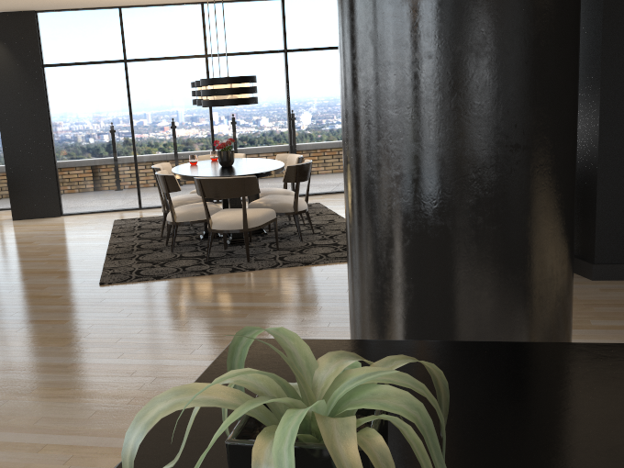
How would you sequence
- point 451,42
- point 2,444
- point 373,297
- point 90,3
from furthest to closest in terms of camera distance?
1. point 90,3
2. point 2,444
3. point 373,297
4. point 451,42

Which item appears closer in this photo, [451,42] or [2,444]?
[451,42]

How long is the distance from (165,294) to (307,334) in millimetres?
1712

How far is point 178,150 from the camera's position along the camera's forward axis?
11.4 m

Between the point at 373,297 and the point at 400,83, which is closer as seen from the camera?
the point at 400,83

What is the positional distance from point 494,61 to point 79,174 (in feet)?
31.3

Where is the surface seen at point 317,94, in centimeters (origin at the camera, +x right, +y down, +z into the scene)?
(8, -196, 1162)

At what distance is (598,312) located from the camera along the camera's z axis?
537cm

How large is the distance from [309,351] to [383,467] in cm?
17

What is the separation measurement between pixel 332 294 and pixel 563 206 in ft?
11.8

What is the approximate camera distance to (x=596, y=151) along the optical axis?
19.9 feet

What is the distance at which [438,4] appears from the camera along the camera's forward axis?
7.73ft

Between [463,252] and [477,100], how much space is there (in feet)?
1.48

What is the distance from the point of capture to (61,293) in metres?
6.67

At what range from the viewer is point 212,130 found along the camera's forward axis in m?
11.4

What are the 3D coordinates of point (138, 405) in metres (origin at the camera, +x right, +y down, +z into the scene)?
(-0.90, 0.89, 4.13)

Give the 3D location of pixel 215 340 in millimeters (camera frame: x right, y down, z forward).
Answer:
(-623, 688, 5155)

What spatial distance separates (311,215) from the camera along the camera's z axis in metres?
9.94

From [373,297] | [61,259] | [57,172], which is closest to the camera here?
[373,297]

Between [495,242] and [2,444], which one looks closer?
[495,242]

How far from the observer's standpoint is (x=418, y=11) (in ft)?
7.74

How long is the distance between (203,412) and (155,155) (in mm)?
10377

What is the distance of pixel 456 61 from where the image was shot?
2.39 m
